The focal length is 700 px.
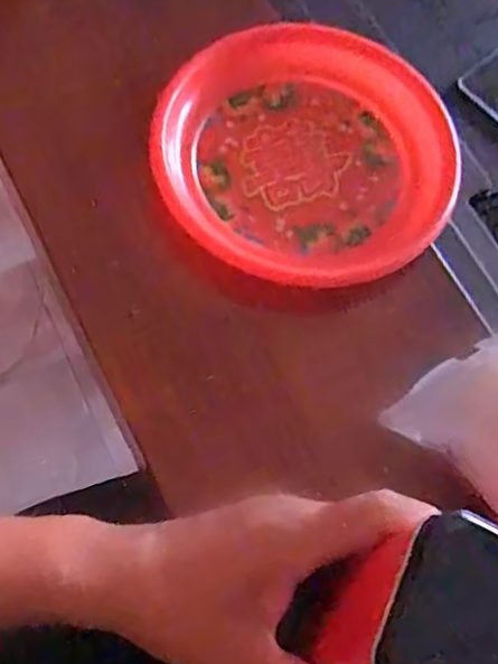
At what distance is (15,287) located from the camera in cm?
116.5

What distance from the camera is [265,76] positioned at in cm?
44.6

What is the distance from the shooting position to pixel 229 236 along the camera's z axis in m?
0.39

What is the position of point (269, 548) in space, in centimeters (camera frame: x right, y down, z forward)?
(0.8, 8.4, 26.6)

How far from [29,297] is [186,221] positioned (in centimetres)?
82.2

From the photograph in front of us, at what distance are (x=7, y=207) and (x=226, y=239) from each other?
3.481 feet

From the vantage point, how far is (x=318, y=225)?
41.1 cm

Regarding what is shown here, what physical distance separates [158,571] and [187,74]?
0.950ft

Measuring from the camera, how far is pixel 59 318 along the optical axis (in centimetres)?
108.7

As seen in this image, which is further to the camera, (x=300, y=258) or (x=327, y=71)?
(x=327, y=71)

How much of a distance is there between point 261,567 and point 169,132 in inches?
9.89

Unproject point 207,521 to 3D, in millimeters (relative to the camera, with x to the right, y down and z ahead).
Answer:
(-17, 79, 286)

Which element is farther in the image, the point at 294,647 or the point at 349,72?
the point at 349,72

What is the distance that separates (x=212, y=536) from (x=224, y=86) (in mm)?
281

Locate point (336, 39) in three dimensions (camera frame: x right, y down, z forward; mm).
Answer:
(50, -173, 447)

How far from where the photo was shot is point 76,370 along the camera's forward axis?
3.570 feet

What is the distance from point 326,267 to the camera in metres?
0.39

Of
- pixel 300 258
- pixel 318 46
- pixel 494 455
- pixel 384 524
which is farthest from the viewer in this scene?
pixel 318 46

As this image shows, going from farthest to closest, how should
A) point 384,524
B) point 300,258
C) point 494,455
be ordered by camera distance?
point 300,258 > point 494,455 > point 384,524

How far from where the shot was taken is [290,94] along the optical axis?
449mm

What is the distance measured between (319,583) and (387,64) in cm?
31.7

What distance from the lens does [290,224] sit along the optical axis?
409 mm

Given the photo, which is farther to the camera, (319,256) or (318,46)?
(318,46)
